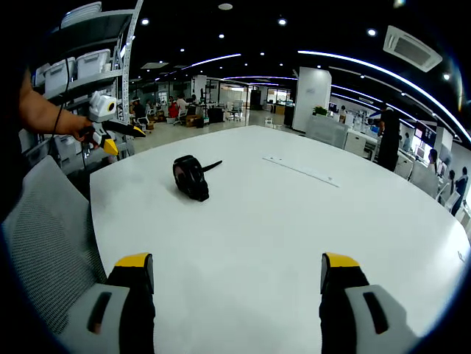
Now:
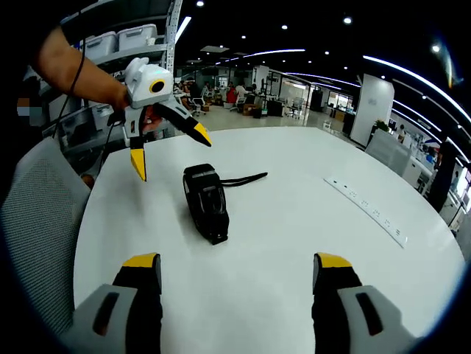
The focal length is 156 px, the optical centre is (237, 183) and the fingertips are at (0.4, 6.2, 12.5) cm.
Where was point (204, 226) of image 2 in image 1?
[194, 191]
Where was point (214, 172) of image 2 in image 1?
[195, 159]
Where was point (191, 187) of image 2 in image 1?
[183, 168]
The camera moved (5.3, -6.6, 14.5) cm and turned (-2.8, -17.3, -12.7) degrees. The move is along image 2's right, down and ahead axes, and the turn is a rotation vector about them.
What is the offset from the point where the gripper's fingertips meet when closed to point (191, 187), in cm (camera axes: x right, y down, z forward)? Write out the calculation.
In image 1: (183, 168)
Lens distortion: too large to triangulate
Estimated depth ≈ 18.8 cm
Right of the camera ≈ -5.7 cm
Down from the camera ≈ 0.6 cm
Offset = (right, down, depth) - fingertips = (-5.7, 0.6, 18.8) - (0.4, 6.2, 12.5) = (-6.1, -5.6, 6.3) cm
Would the fingertips close on that exact spot? no
